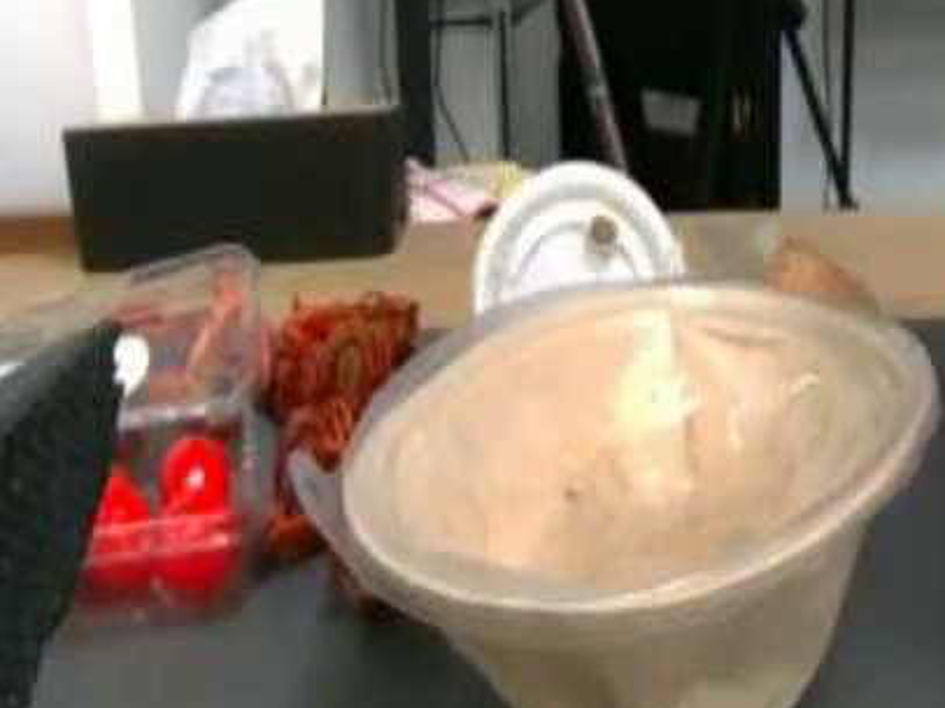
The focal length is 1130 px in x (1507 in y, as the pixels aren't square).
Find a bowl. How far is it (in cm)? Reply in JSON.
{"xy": [636, 508], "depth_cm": 36.6}
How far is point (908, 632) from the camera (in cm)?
34.3
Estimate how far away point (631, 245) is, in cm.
47.0
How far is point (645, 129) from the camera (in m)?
2.802
